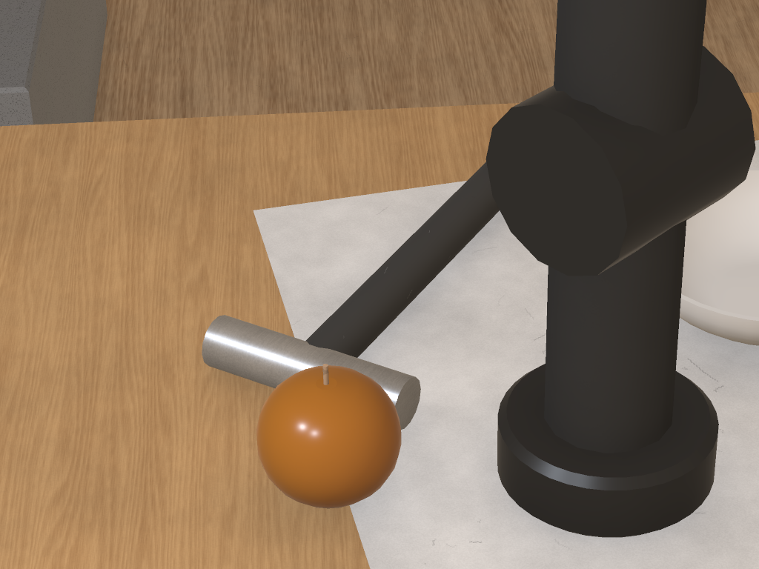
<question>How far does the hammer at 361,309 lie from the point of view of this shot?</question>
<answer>40.8in</answer>
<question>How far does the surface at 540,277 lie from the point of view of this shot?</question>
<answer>43.3in</answer>
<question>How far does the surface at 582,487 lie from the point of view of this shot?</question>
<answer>35.8in</answer>
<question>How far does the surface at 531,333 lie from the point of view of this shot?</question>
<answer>41.7in</answer>
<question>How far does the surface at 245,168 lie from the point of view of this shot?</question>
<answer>47.3in</answer>
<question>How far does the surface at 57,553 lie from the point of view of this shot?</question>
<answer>36.5in</answer>
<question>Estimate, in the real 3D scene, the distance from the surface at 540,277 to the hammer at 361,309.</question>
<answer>4.6in</answer>
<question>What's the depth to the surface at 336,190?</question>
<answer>46.4in</answer>
